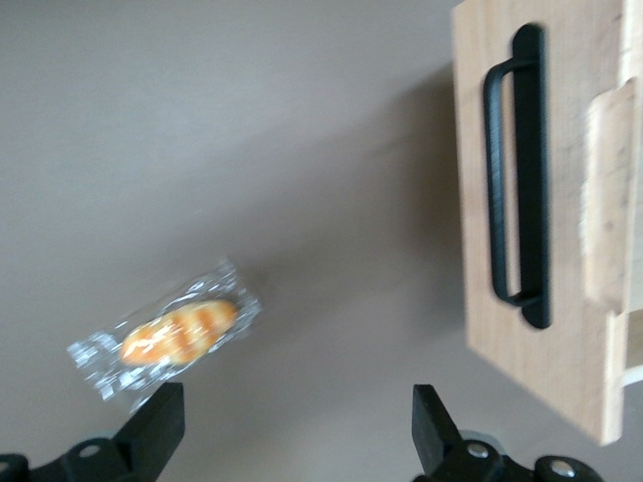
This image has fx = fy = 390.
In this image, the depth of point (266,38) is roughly 43.7 cm.
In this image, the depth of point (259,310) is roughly 49.7 cm.
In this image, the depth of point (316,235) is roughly 49.8 cm.
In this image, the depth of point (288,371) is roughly 52.4 cm.
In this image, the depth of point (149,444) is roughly 11.8 cm.
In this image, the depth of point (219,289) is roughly 47.7 cm.
